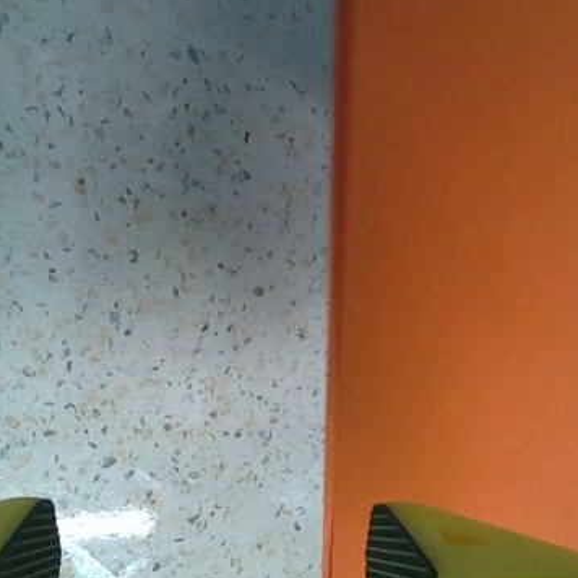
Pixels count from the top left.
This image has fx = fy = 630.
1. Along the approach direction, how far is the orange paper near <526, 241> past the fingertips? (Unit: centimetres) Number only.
4.1
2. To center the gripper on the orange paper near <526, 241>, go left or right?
right
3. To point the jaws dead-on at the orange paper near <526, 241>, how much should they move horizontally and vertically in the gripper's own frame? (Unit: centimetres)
right by 5.7 and up by 3.0
